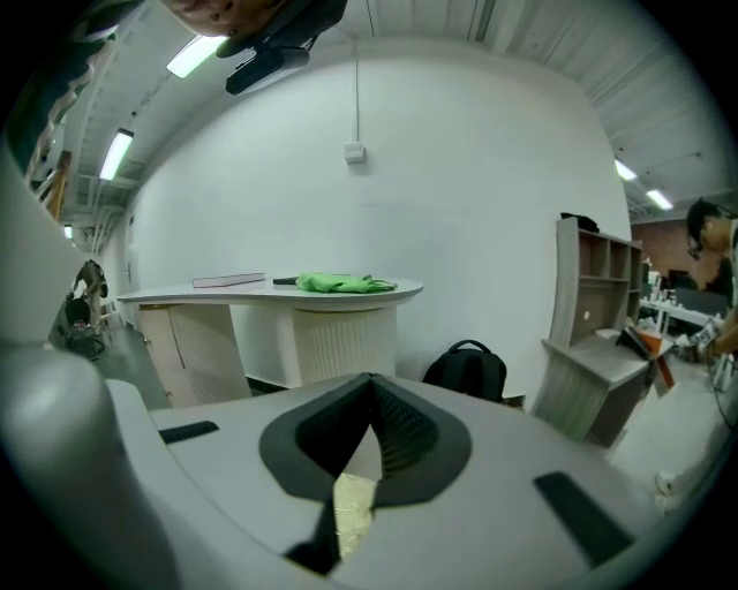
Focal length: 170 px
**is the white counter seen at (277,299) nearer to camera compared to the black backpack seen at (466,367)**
yep

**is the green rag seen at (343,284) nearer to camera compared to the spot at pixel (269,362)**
yep

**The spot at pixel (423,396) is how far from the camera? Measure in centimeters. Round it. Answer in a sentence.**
From where the picture was taken, the spot at pixel (423,396) is about 8 cm away.

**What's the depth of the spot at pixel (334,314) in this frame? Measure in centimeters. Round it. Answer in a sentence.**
The spot at pixel (334,314) sits 33 cm from the camera.

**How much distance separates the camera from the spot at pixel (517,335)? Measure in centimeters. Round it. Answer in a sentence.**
The spot at pixel (517,335) is at a depth of 70 cm.

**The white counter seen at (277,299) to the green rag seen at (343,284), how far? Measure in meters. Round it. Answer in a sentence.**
The direct distance between the white counter seen at (277,299) and the green rag seen at (343,284) works out to 0.11 m.

